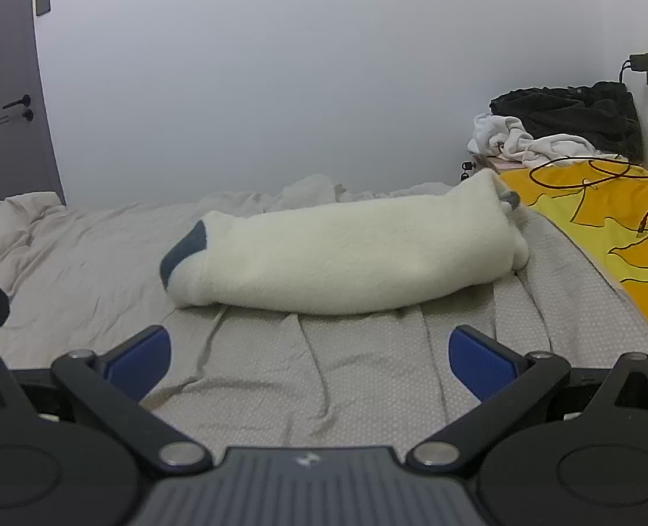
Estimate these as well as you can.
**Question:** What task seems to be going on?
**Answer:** The open gripper seems to be getting ready to grasp the long plush pillow on the bed.

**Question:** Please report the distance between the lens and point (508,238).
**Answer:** The z-distance from the camera to point (508,238) is 547 millimeters.

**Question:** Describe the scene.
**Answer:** A long, cream-coloured plush pillow with dark grey-blue patches lies on a wrinkled grey sheet. An open black gripper with blue pads is in the foreground. Behind are a plain pale wall, part of a grey door on the left, and folded dark and white cloth on yellow patterned fabric on the right.

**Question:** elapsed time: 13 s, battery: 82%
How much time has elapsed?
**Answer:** 13 seconds have elapsed.

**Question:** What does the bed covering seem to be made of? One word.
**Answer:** Fabric

